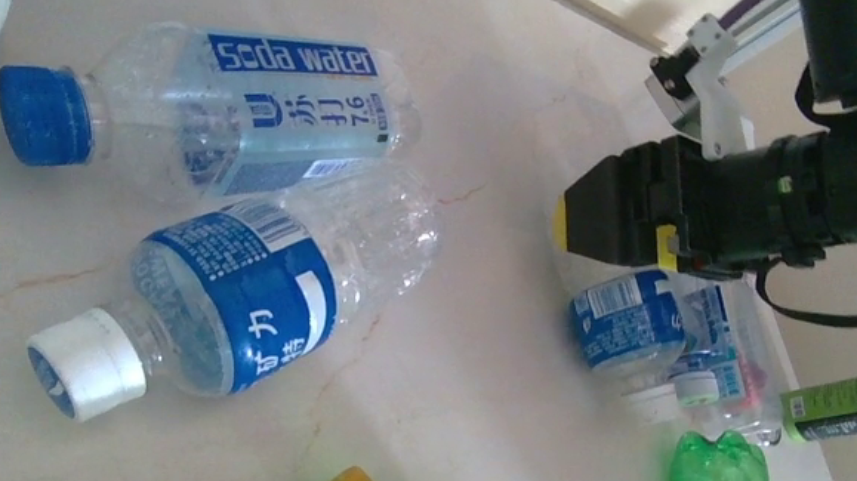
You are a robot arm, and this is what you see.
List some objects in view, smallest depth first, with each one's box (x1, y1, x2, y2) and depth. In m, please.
- clear bottle white cap: [28, 308, 147, 422]; 0.169 m
- clear soda water bottle: [28, 166, 438, 422]; 0.181 m
- clear bottle blue label: [147, 200, 337, 392]; 0.194 m
- clear bottle blue label: [179, 31, 394, 195]; 0.230 m
- clear soda water bottle: [549, 195, 687, 395]; 0.343 m
- clear bottle blue label: [570, 271, 685, 369]; 0.348 m
- clear bottle white cap: [672, 371, 719, 408]; 0.403 m
- clear bottle white cap: [614, 383, 682, 426]; 0.407 m
- clear bottle blue label: [671, 286, 747, 401]; 0.414 m
- clear plastic container: [671, 275, 782, 447]; 0.430 m

